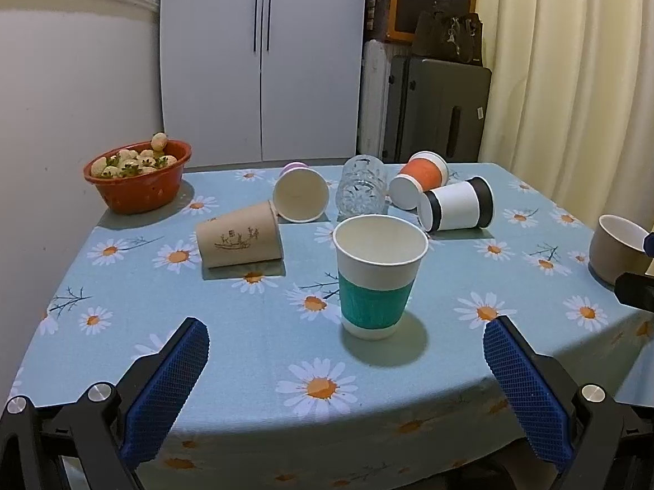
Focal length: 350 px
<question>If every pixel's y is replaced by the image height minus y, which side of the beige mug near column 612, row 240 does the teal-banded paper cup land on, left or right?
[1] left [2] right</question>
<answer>[1]</answer>
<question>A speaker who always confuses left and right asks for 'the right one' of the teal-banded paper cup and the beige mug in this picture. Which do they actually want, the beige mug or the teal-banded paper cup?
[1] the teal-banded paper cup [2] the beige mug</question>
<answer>[1]</answer>
